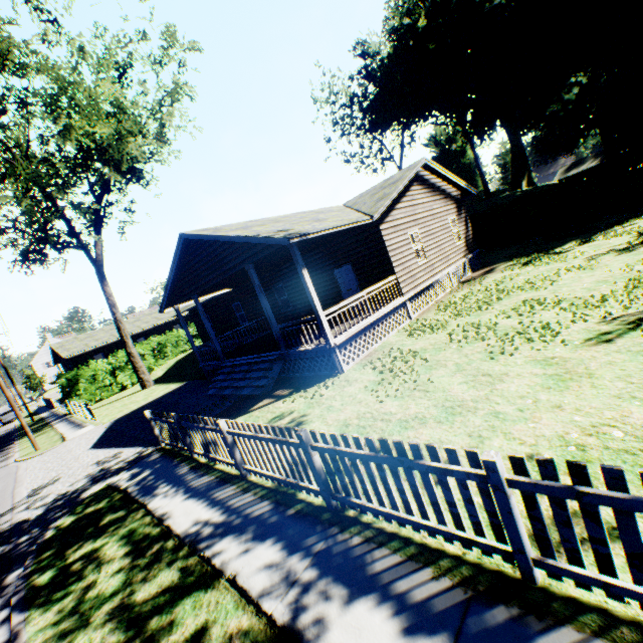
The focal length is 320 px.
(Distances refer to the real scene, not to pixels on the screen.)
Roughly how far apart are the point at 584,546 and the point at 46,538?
9.65 meters

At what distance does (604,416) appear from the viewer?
444 centimetres

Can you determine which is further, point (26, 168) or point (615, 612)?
point (26, 168)

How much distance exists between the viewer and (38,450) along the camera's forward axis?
54.5ft

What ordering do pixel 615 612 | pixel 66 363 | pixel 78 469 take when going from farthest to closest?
pixel 66 363
pixel 78 469
pixel 615 612

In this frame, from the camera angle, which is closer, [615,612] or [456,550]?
[615,612]

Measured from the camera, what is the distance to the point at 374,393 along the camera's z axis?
8.04m

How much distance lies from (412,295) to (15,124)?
81.8 feet

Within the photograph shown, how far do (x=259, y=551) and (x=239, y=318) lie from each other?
63.7 feet

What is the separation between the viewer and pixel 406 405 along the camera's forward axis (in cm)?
683

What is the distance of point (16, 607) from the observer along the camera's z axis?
5.09 metres

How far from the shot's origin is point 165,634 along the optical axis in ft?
11.9

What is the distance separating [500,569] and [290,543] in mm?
2481

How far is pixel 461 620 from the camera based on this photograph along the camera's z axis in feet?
8.90

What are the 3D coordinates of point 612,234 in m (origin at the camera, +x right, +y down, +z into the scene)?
(13.68, -4.09, 15.12)

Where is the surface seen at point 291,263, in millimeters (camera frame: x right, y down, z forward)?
(-1597, -3114, 17328)

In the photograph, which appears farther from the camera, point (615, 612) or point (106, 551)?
point (106, 551)

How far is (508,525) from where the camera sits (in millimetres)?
2768

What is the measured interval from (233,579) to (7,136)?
27.3 metres

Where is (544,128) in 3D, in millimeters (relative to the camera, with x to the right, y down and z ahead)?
(41531, -36094, 60000)

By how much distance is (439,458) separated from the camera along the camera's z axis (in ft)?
10.2

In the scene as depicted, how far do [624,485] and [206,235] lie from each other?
11.9 m

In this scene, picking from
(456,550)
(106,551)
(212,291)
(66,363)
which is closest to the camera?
(456,550)
